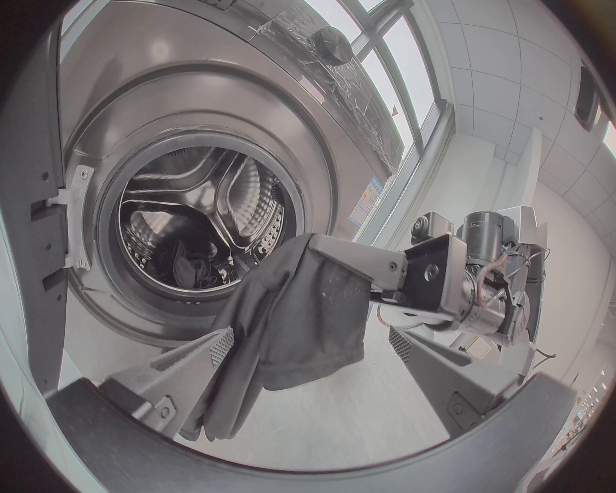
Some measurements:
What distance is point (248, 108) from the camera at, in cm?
15.3 centimetres.
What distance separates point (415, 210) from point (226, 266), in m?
I get 2.346 metres.
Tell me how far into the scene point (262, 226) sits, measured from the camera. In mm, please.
Approximately 584 millimetres.
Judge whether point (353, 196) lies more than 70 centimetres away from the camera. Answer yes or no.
No
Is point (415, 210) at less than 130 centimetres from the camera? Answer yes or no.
No
